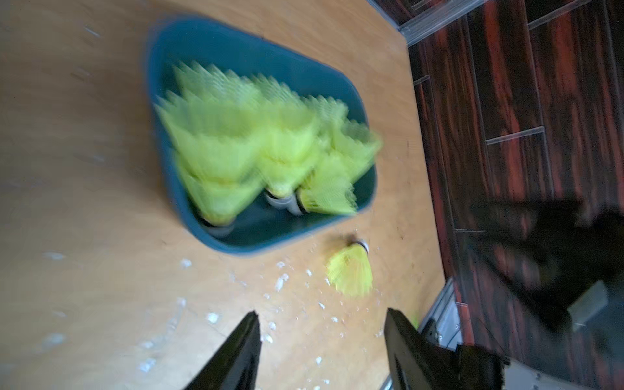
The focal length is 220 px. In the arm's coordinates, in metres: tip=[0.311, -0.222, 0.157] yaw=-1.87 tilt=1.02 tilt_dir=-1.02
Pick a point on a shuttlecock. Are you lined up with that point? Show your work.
Shuttlecock: pixel (349, 274)
Where the gripper would land if lowered straight down: (195, 285)
Gap right in the picture ≈ 0.199 m
Gap up in the picture ≈ -0.004 m
Picture right, in the arm's axes = (cos(yaw), sin(yaw)) = (cos(-1.87), sin(-1.87)) = (-0.295, -0.956)
Picture up, in the arm's axes = (-sin(yaw), cos(yaw)) = (0.956, -0.295)
Move = gap right × picture right + gap up × picture up = 0.199 × (-0.295, -0.956) + (-0.004) × (0.956, -0.295) = (-0.063, -0.189) m
New position = tip + move = (0.311, -0.222) + (-0.063, -0.189) = (0.248, -0.411) m
Length of the move = √((-0.063)² + (-0.189)²) = 0.199 m
Lined up (within 0.02 m)? 0.199 ≥ 0.02, so no
